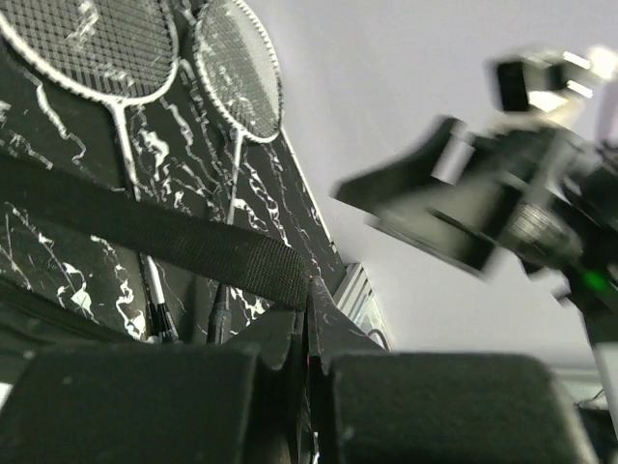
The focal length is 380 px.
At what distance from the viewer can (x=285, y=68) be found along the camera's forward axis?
672 millimetres

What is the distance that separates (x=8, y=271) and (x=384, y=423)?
1.197 feet

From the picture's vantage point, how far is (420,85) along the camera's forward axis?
60.0 centimetres

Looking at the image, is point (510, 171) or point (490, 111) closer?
point (510, 171)

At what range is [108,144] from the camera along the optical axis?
1.262 feet

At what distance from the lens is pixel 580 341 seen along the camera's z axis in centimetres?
72.9

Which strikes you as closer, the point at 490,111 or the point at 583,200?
the point at 583,200

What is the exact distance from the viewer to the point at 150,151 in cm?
42.5

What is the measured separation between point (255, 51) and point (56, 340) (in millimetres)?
513

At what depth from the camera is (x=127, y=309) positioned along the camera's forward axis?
376 millimetres

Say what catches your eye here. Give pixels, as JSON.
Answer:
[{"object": "black webbing strap", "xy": [165, 237]}]

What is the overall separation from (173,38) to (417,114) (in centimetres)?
38.6

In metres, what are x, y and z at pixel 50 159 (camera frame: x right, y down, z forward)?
(-0.235, -0.068, 0.336)

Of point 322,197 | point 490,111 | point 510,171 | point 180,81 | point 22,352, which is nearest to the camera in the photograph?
point 510,171

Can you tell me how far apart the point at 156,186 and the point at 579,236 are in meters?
0.411

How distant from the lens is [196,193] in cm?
47.3

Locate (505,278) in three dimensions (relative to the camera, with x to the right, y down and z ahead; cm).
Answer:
(37.5, 8.3, 72.0)

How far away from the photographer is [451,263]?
23.5 cm
